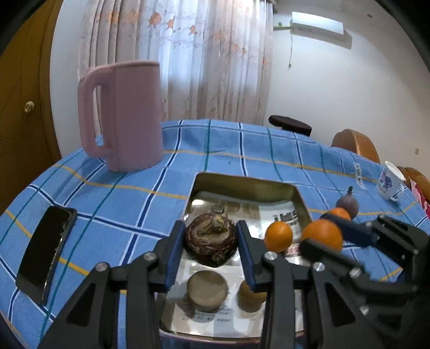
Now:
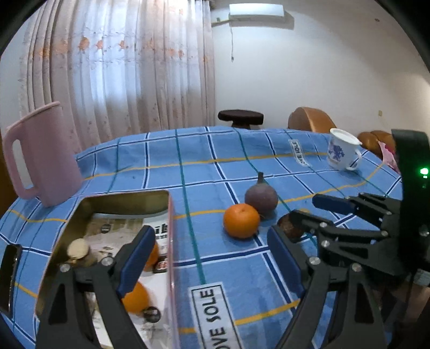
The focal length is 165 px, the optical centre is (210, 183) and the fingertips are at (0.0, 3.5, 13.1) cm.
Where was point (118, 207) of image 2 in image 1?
[226, 189]
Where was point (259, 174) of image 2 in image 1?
[349, 188]
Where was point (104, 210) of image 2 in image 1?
[214, 190]
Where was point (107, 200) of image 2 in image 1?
[222, 180]
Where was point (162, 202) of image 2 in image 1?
[277, 193]
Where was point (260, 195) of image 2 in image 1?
[351, 205]
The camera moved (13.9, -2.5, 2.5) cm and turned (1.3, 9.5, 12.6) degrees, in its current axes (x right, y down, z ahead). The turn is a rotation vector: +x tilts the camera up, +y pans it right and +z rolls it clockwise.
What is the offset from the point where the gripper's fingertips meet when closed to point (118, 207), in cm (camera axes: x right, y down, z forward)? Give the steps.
In image 1: (226, 189)
Lens distortion: too large to triangulate
Depth by eye ~ 21.9 cm
Right of the camera ~ -13.9 cm
Down from the camera ~ 3.6 cm
From the fingertips = (right, down, depth) - fingertips = (-13.9, 3.6, 21.9) - (0.0, 3.5, 13.1) = (-13.9, 0.1, 8.8) cm
Between the fingers? no
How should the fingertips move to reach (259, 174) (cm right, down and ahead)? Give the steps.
In image 1: (349, 188)
Lens distortion: too large to triangulate
Depth by eye ~ 23.3 cm
Right of the camera ~ 7.2 cm
Down from the camera ~ -1.3 cm
From the fingertips = (right, down, depth) - fingertips = (7.2, -1.3, 23.3) - (0.0, 3.5, 13.1) = (7.2, -4.8, 10.2) cm
Between the fingers? no
